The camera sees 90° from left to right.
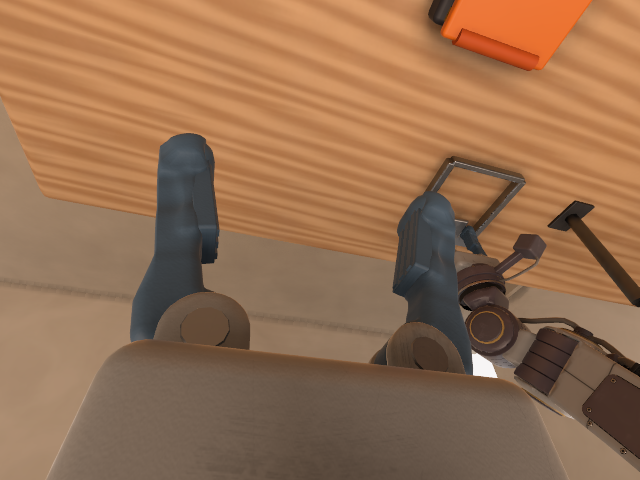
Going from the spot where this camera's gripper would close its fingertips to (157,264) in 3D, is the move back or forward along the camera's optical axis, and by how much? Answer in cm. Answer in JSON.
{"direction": "back", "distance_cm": 4.9}

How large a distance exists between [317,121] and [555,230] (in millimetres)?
469

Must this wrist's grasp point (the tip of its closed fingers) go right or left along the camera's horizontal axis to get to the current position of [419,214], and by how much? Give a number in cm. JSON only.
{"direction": "right", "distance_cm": 3.7}

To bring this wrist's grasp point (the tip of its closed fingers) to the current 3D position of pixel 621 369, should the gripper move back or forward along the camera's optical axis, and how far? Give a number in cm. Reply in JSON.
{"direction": "forward", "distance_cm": 14.0}

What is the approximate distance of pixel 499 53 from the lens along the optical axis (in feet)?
1.044

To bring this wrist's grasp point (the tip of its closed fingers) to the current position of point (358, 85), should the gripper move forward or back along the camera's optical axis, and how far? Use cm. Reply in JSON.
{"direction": "forward", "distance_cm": 26.5}

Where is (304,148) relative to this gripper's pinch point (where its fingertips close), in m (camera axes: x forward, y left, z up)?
(0.326, 0.020, 0.108)

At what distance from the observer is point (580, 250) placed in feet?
1.993

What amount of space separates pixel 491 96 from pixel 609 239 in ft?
1.345

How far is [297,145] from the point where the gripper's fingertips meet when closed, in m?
0.342

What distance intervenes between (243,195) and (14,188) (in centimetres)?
157.9

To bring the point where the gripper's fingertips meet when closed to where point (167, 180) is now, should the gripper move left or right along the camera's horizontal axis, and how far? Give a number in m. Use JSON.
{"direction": "left", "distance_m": 0.042}

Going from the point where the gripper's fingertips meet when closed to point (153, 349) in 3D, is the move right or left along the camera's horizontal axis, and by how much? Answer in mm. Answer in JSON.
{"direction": "left", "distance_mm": 22}

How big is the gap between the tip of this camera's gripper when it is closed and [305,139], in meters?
0.338

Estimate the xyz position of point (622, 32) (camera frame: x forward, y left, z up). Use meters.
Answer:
(0.349, -0.331, 0.227)

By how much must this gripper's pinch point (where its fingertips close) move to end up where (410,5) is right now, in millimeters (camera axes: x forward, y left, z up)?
(209, -95, 222)

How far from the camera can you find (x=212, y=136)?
1.420ft

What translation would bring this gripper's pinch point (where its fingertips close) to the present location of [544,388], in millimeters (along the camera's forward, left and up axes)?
(183, -216, -161)

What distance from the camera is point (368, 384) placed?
49 mm

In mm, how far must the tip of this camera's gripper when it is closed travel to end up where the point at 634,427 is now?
301
